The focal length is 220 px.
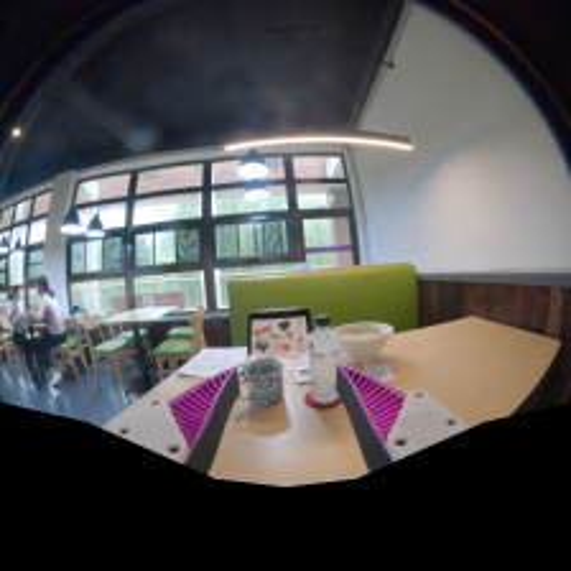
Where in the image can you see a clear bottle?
(322, 365)

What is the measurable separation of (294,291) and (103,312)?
133.07 inches

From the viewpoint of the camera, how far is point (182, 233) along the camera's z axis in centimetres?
305.2

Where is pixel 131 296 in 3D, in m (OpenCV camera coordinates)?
(-2.423, 0.198, 2.843)

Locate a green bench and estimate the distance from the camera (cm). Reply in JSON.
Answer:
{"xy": [332, 294], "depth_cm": 141.1}

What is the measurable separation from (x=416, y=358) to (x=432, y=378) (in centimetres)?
14.9

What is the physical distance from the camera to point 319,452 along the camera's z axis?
274mm

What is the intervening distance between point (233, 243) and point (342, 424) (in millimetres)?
3123

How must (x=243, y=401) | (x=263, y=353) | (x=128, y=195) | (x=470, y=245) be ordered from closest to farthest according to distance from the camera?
(x=243, y=401) → (x=263, y=353) → (x=470, y=245) → (x=128, y=195)

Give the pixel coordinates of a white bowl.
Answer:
[363, 340]

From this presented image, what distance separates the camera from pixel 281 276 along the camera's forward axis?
143.4cm

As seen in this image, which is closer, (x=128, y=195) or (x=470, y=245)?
(x=470, y=245)

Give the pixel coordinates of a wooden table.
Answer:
(472, 358)

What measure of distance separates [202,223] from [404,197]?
2.725 m

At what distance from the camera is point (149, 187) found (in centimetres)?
286.5

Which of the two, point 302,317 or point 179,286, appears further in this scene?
point 179,286

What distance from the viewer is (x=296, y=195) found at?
10.740ft

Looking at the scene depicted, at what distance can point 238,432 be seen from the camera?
1.117 feet

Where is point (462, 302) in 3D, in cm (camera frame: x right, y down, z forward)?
(96.4, 9.8, 92.9)

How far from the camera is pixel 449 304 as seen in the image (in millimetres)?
1056

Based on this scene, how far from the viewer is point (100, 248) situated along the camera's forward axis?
264.1 cm

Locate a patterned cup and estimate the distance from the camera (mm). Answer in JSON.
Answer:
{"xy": [261, 381], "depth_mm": 435}
